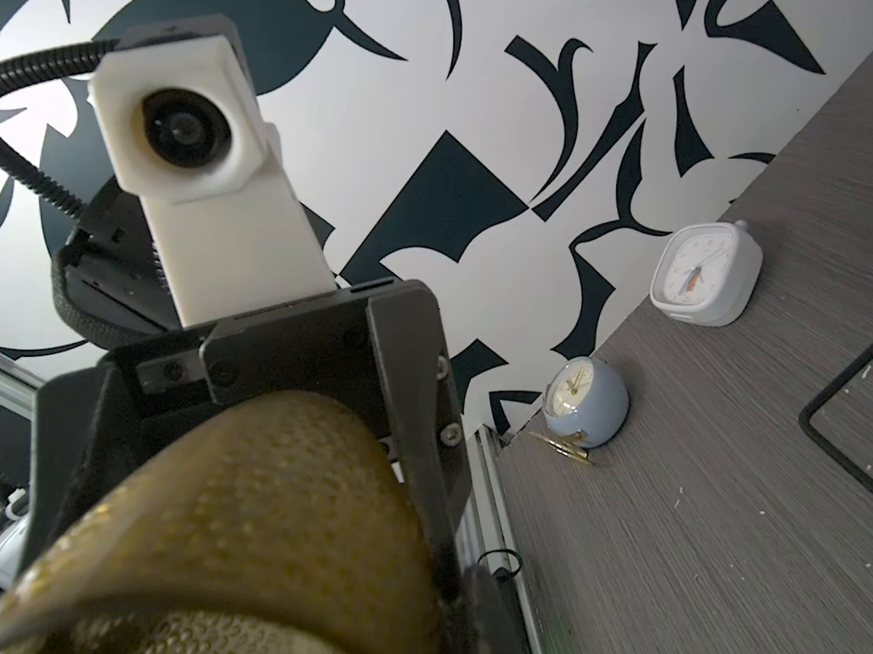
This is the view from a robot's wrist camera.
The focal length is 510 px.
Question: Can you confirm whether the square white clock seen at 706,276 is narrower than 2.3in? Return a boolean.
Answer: False

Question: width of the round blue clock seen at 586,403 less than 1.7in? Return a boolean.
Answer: False

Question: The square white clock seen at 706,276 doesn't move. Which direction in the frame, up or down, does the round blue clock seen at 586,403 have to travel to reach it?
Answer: up

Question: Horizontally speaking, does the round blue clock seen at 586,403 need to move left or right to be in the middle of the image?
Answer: left

